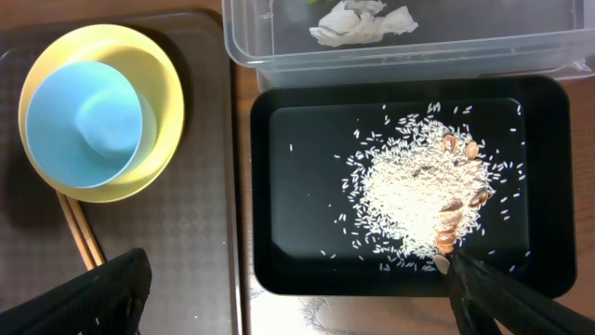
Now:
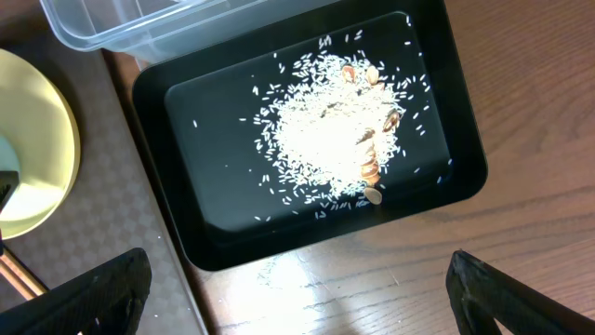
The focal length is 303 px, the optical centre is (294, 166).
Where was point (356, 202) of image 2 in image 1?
[423, 265]
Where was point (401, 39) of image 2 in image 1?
[507, 125]
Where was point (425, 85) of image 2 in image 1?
[520, 173]
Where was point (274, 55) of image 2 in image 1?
[383, 106]
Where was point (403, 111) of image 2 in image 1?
[493, 192]
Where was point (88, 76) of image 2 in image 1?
[208, 79]
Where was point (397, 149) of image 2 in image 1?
[477, 226]
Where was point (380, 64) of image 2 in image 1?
[481, 142]
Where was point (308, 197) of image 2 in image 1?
[377, 247]
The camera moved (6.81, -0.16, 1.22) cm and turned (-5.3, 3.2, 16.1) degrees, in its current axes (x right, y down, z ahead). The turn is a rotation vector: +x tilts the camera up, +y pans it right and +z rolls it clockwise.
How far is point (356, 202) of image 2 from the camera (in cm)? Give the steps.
In image 1: (423, 265)
Lens distortion: small
With the camera's turn undone = (423, 265) rotated by (5.3, -3.2, -16.1) degrees = (419, 198)
Disparity in x = 419 − 356 = 63 px
Pixels from centre = 419 − 294 = 125 px
Depth = (focal length × move right − pixels from centre × move ahead) / disparity = (303 × 6.81 − 125 × 1.22) / 63 = (2063.43 − 152.5) / 63 = 1910.93 / 63 = 30.3 cm
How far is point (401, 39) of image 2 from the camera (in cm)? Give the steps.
In image 1: (507, 125)
Lens distortion: small
With the camera's turn undone = (507, 125) rotated by (5.3, -3.2, -16.1) degrees = (465, 43)
Disparity in x = 465 − 401 = 64 px
Pixels from centre = 465 − 294 = 171 px
Depth = (focal length × move right − pixels from centre × move ahead) / disparity = (303 × 6.81 − 171 × 1.22) / 64 = (2063.43 − 208.62) / 64 = 1854.81 / 64 = 29.0 cm
